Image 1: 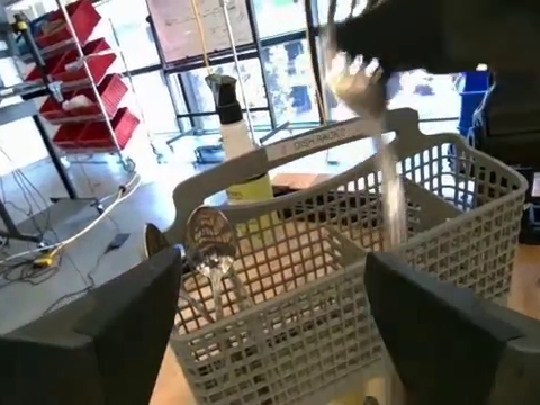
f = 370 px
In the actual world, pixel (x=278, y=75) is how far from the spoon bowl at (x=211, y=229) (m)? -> 3.04 metres.
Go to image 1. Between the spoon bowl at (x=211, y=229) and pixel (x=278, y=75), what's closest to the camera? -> The spoon bowl at (x=211, y=229).
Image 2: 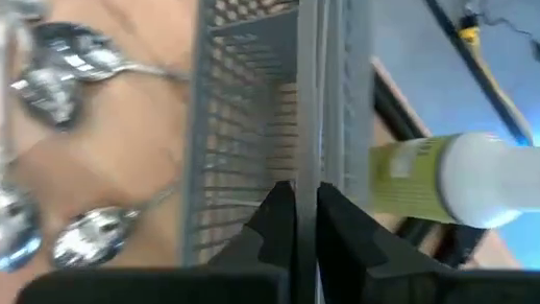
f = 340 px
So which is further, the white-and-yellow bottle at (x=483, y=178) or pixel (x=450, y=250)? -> Pixel (x=450, y=250).
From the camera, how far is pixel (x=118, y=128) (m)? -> 0.23 metres.
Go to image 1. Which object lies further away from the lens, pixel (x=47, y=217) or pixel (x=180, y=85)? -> Pixel (x=180, y=85).
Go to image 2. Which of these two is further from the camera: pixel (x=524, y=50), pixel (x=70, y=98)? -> Pixel (x=524, y=50).
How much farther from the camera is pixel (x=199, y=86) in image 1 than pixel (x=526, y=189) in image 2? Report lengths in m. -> 3.23 metres.
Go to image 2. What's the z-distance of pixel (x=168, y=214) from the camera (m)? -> 0.24 metres.
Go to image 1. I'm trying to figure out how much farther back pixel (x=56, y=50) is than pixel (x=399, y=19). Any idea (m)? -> 2.82 metres.
